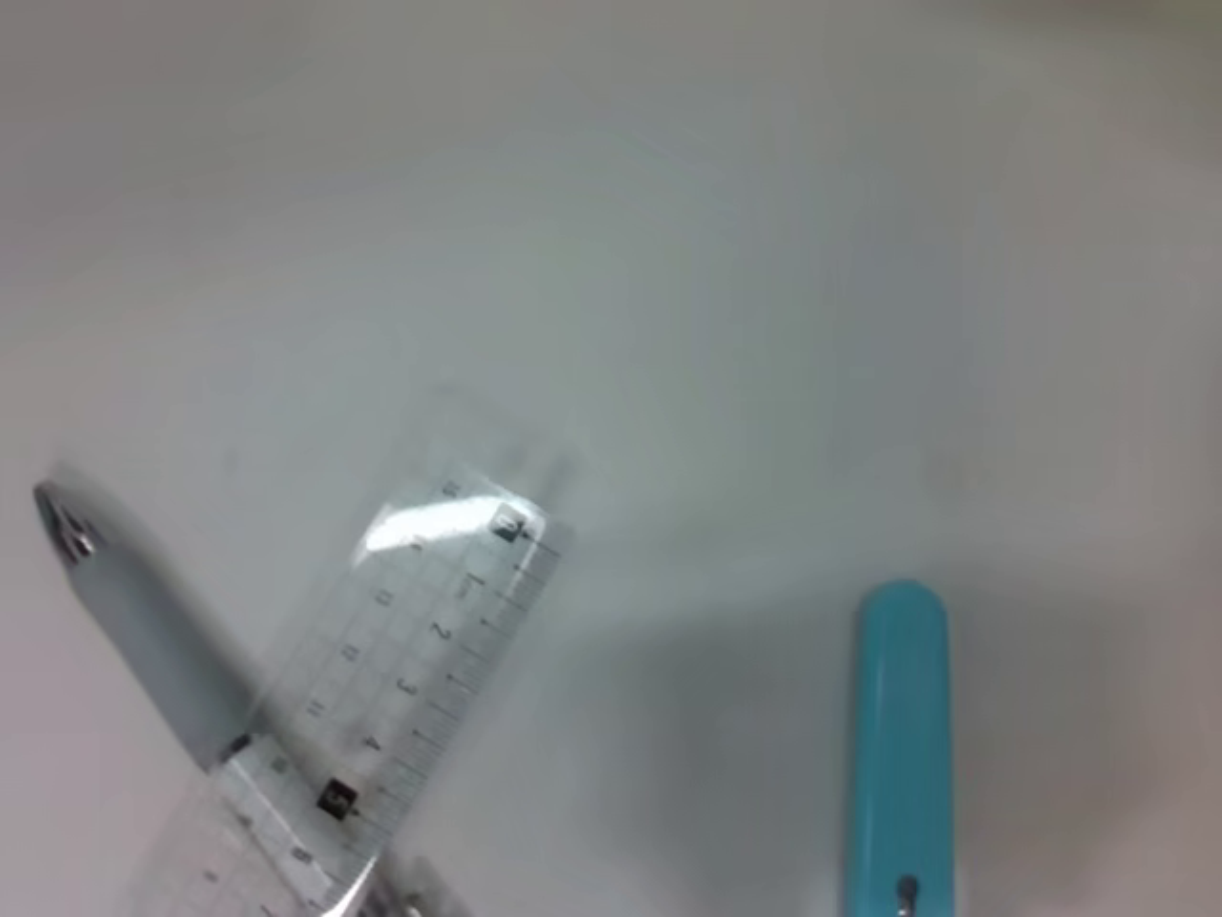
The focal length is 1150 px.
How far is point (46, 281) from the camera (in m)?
0.20
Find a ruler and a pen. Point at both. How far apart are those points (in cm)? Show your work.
Ruler: at (405, 640), depth ≈ 19.1 cm
Pen: at (201, 698), depth ≈ 18.2 cm
Offset in the image plane ≈ 3.1 cm
Depth offset = 19.1 − 18.2 = 0.9 cm
Total distance = √(offset in the image plane² + depth offset²) = √(3.1² + 0.9²) = 3.2 cm
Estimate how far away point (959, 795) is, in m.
0.20
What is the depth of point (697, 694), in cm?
19.6
